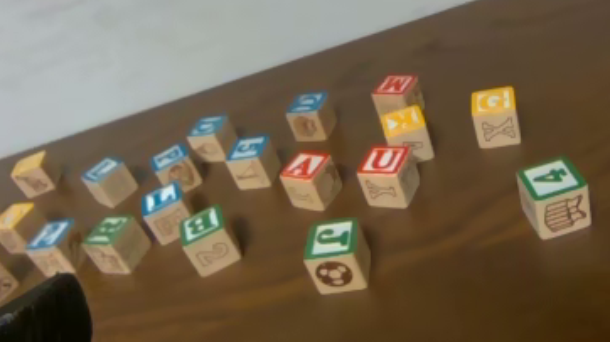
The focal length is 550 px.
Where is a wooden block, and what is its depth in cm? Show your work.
Position in the image: (209, 241)
Edges: (195, 215), (222, 267)
Size in the image = sqrt((222 - 195)^2 + (267 - 215)^2) = 59 px
Actual size ≈ 4.0 cm
Depth = focal length * actual size / size in the image = 550 * 4.0 / 59 = 37.3 cm
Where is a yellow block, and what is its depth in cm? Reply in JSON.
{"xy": [494, 100], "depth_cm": 38.8}
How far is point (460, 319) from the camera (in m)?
0.28
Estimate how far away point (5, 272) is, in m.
0.41
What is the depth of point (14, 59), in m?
0.60
